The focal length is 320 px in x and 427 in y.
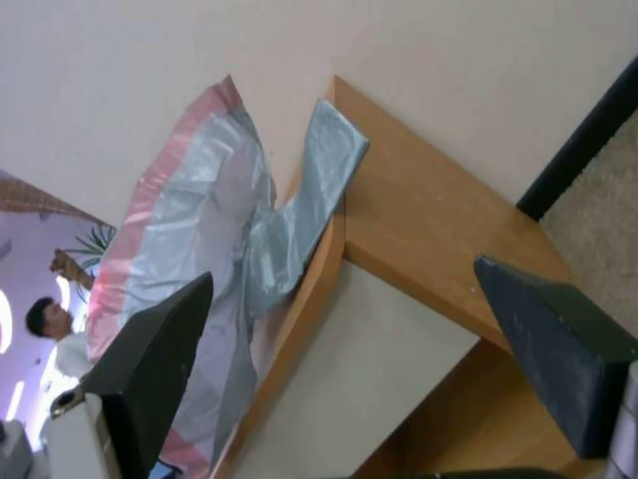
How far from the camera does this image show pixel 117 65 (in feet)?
1.631

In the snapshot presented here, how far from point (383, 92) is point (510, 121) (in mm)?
233

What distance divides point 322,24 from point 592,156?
494 millimetres

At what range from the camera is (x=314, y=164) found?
0.929 ft

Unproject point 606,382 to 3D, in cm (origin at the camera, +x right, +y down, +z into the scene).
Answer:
(6.4, 2.4, 7.2)

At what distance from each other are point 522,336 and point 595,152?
24.81 inches

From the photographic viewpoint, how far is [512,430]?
0.467m

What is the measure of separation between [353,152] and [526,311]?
0.184m

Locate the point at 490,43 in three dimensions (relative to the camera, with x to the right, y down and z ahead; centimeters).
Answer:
(26.7, -23.2, 50.4)

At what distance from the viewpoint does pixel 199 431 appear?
0.303 metres

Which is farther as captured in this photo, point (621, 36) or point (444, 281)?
point (621, 36)

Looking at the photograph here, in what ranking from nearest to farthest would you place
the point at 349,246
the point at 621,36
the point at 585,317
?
the point at 585,317 < the point at 349,246 < the point at 621,36

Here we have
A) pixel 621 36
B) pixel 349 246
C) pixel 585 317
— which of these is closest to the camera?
pixel 585 317

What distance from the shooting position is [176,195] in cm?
28.2

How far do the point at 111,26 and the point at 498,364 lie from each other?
713mm

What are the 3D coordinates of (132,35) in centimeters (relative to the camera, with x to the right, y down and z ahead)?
(-28.1, -23.1, 47.9)

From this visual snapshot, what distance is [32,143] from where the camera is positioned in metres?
0.550

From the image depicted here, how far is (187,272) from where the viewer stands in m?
0.263

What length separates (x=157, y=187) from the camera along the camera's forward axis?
28.4 centimetres

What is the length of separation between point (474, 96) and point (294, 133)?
0.308m

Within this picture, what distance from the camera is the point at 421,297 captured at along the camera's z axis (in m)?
0.286

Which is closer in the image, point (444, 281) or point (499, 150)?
point (444, 281)

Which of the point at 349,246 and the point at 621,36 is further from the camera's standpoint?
the point at 621,36
